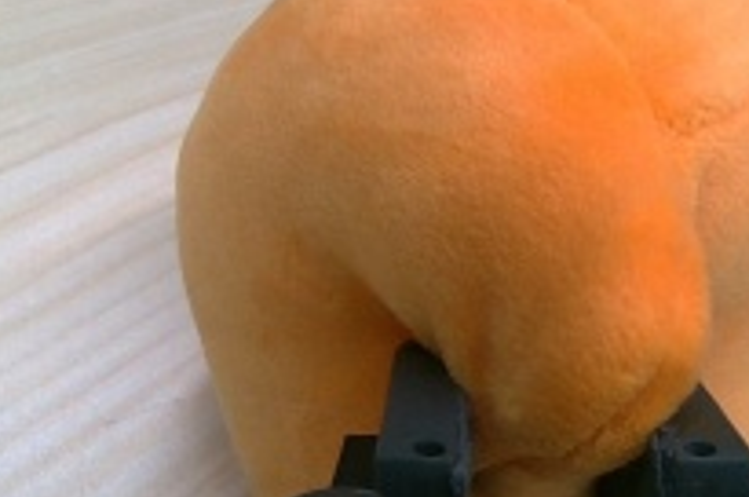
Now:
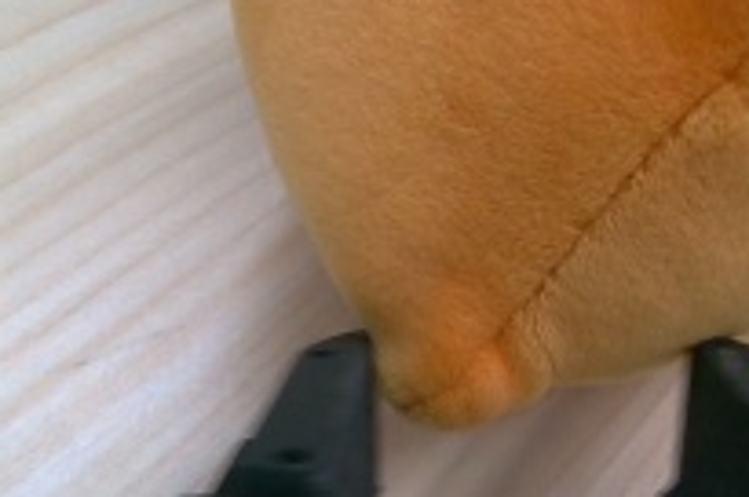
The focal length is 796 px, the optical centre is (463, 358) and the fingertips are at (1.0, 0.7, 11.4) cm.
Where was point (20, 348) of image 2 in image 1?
[61, 405]
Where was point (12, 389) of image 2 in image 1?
[54, 439]
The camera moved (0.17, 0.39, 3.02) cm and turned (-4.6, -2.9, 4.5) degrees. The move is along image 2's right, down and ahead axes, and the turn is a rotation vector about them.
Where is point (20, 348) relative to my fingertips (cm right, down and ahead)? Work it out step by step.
In image 1: (61, 405)
Lens distortion: small
With the camera's turn undone = (61, 405) rotated by (4.6, 2.9, -4.5) degrees = (114, 370)
Shift in x = 114 - 20 = 94 px
Pixels from centre = 114 - 463 = -349 px
Depth = (focal length * move right - pixels from centre * move ahead) / shift = (796 * 0.17 - (-349) * 3.02) / 94 = (135.32 - (-1053.98)) / 94 = 1189.3 / 94 = 12.7 cm
Right of the camera = (x - centre x) * depth / focal length = (20 - 463) * 12.7 / 796 = -7.1 cm
Down from the camera = (y - centre y) * depth / focal length = (348 - 358) * 12.7 / 796 = -0.2 cm
From the fingertips = (right, down, depth) - fingertips = (-7.1, -0.2, 12.7) - (1.0, 0.7, 11.4) = (-8.1, -0.9, 1.3) cm
Between the fingers? no
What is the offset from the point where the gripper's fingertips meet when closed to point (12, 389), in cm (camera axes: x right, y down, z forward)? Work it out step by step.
In image 1: (54, 439)
Lens distortion: small
With the camera's turn undone = (54, 439) rotated by (4.6, 2.9, -4.5) degrees = (111, 403)
Shift in x = 111 - 12 = 99 px
Pixels from centre = 111 - 463 = -352 px
Depth = (focal length * move right - pixels from centre * move ahead) / shift = (796 * 0.17 - (-352) * 3.02) / 99 = (135.32 - (-1063.04)) / 99 = 1198.36 / 99 = 12.1 cm
Right of the camera = (x - centre x) * depth / focal length = (12 - 463) * 12.1 / 796 = -6.9 cm
Down from the camera = (y - centre y) * depth / focal length = (389 - 358) * 12.1 / 796 = 0.5 cm
From the fingertips = (right, down, depth) - fingertips = (-6.9, 0.5, 12.1) - (1.0, 0.7, 11.4) = (-7.9, -0.2, 0.7) cm
Between the fingers? no
